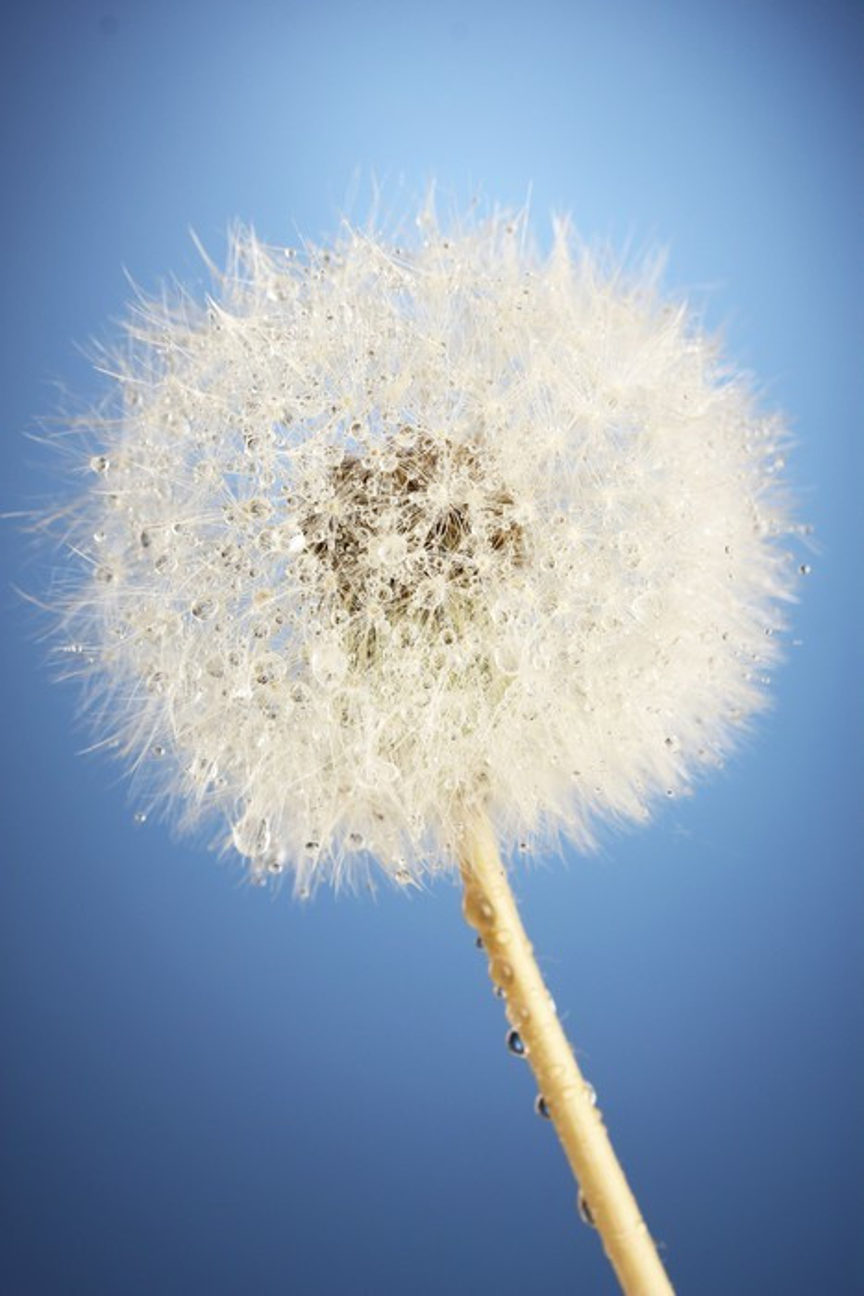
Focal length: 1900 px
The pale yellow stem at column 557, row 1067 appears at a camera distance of 11.0 centimeters.
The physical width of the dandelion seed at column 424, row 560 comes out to 4.1 centimeters.
